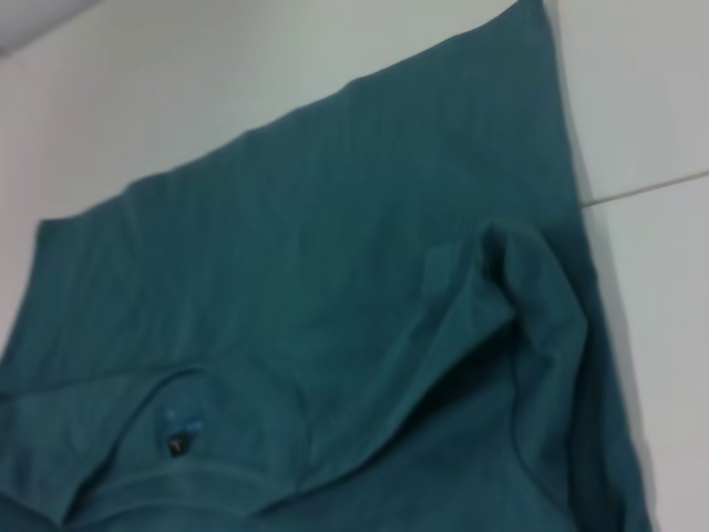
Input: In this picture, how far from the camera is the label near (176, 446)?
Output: Close to 0.439 m.
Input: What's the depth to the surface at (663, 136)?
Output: Around 0.379 m.
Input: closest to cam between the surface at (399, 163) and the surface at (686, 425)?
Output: It's the surface at (686, 425).
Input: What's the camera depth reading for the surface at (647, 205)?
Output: That's 0.361 m.
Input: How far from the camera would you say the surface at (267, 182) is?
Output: I'd say 0.552 m.
